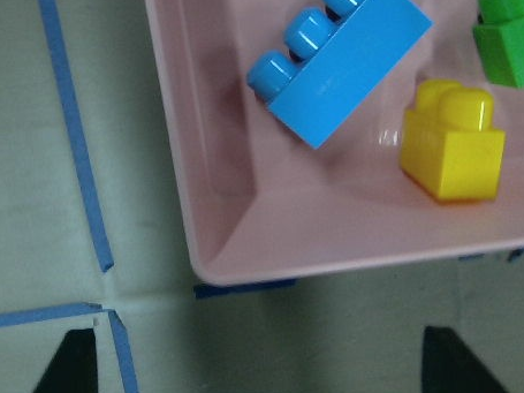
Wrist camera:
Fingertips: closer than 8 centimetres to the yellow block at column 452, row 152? no
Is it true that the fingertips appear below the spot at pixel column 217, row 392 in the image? no
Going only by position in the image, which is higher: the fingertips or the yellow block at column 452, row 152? the yellow block at column 452, row 152
